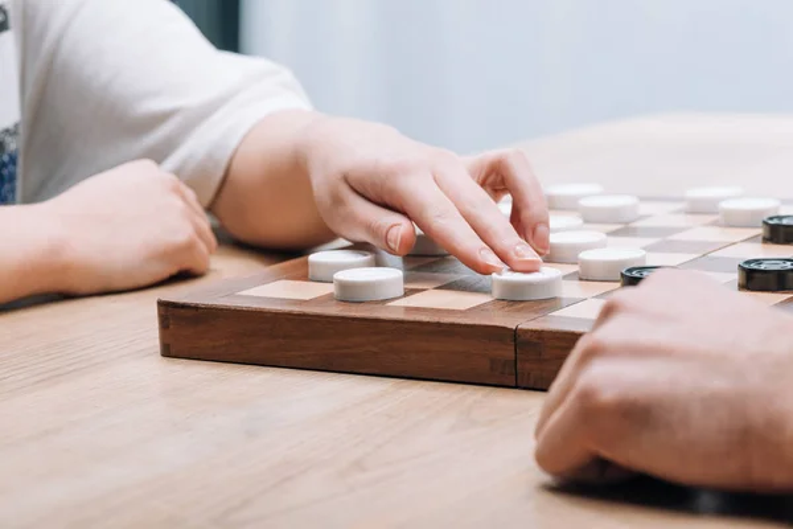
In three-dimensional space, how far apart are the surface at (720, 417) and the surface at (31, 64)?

The direct distance between the surface at (720, 417) and the surface at (31, 64) works out to 671 millimeters.

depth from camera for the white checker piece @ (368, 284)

The range from the camera to the white checker piece @ (368, 284) is 824 millimeters.

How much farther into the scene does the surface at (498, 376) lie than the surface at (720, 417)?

The camera's distance to the surface at (498, 376) is greater than its distance to the surface at (720, 417) by 142 millimeters.

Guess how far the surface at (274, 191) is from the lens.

The surface at (274, 191) lies at roughly 1063 millimeters from the camera.

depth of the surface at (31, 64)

The picture puts the surface at (31, 64) at a depth of 1176 millimeters.

